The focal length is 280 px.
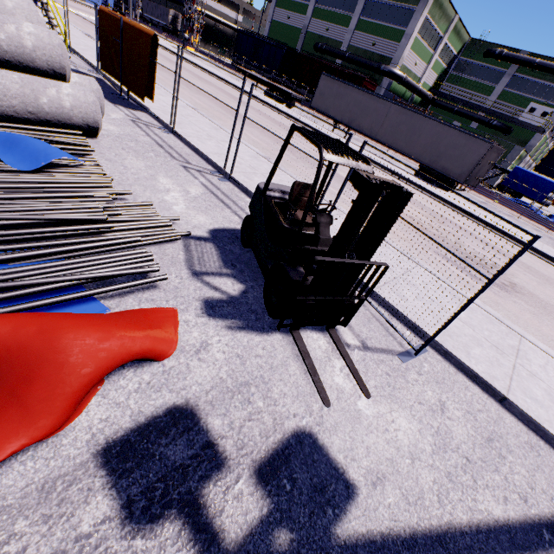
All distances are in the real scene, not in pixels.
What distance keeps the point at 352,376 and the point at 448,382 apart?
173 cm

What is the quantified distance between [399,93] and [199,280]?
45310mm

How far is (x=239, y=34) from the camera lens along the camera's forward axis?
42.3 meters

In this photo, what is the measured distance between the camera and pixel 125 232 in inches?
164

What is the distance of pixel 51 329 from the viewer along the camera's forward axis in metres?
2.25

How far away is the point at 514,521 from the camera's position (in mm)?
2885

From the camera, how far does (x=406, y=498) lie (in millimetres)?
2699

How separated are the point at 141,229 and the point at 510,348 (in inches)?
276

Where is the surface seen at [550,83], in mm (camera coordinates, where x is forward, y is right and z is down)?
(35875, 35371, -25056)

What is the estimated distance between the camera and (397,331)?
4.60m

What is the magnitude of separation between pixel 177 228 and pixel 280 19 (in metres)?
54.3

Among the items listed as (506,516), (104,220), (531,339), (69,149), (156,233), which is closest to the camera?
(506,516)

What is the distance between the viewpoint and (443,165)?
19.1 m

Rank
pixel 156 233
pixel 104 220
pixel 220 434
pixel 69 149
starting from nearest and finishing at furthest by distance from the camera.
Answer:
pixel 220 434
pixel 104 220
pixel 156 233
pixel 69 149

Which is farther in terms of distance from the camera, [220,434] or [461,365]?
[461,365]

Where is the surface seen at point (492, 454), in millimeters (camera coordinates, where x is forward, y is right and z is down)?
(3441, 2672, 2210)

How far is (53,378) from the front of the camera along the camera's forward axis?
6.89 feet

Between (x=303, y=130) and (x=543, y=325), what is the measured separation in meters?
8.30

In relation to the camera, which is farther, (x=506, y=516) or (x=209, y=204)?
(x=209, y=204)

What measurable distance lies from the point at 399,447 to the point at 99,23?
1536cm

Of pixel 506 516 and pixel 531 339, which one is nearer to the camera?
pixel 506 516

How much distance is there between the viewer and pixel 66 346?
2211 millimetres

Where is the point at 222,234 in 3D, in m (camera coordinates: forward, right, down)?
(5.28, -1.03, -0.82)
